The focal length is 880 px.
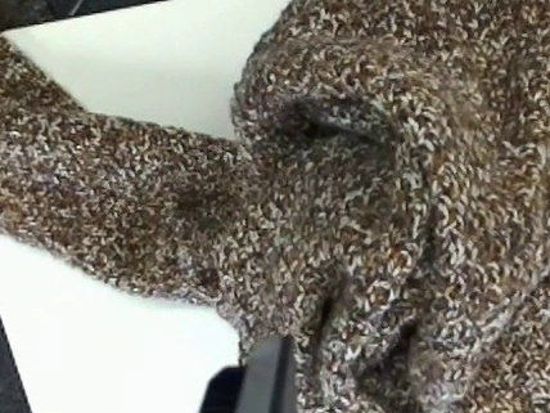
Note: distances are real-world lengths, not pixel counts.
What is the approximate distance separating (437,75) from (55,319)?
0.323 meters

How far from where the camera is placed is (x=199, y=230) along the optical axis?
0.510 m

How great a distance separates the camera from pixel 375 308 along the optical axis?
337 millimetres

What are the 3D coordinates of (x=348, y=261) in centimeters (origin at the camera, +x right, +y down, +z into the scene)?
(2.9, 2.2, 34.1)

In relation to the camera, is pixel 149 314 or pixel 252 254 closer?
pixel 252 254

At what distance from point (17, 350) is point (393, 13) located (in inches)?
13.35

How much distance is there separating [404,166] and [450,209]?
0.081 ft

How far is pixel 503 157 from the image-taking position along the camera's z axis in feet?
1.144

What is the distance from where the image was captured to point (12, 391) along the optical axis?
4.730 ft

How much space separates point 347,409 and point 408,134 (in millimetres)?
125

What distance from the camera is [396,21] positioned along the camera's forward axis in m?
0.385

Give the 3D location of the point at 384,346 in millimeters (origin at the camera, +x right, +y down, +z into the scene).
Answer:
(46, 58, 357)

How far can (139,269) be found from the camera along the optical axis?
1.750 ft

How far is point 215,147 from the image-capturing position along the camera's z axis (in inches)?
19.79

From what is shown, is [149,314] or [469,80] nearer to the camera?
[469,80]

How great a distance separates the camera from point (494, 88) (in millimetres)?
373

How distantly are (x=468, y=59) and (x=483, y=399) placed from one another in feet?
0.483

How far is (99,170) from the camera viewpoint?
0.517 m

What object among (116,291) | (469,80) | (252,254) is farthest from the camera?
(116,291)

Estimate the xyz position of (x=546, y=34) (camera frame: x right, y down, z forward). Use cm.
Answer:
(11.6, -7.3, 36.9)

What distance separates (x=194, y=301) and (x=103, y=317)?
63 millimetres

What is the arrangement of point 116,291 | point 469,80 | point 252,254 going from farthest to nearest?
point 116,291, point 252,254, point 469,80

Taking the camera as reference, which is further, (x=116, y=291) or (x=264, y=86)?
(x=116, y=291)
